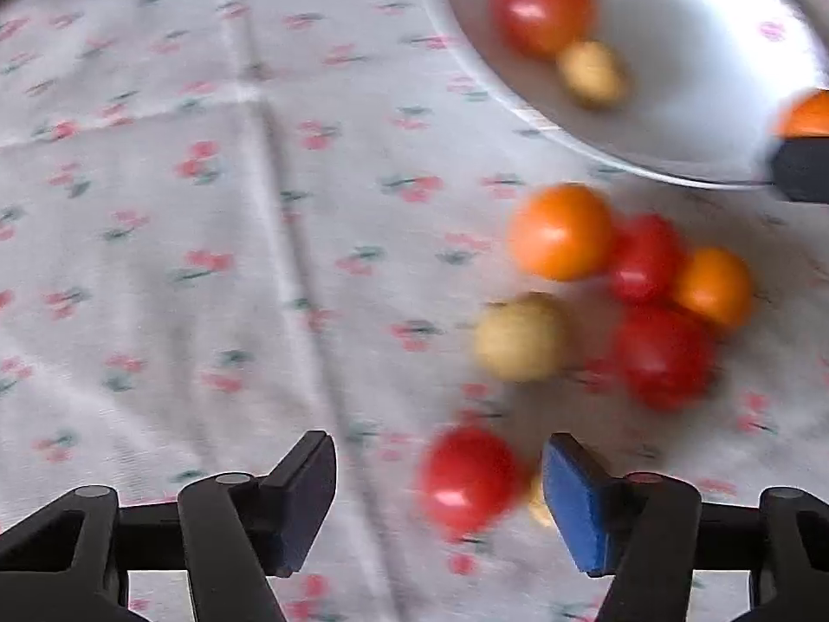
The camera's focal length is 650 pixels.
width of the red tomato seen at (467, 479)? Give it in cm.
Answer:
3.0 cm
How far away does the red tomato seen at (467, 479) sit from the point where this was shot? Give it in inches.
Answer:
6.6 in
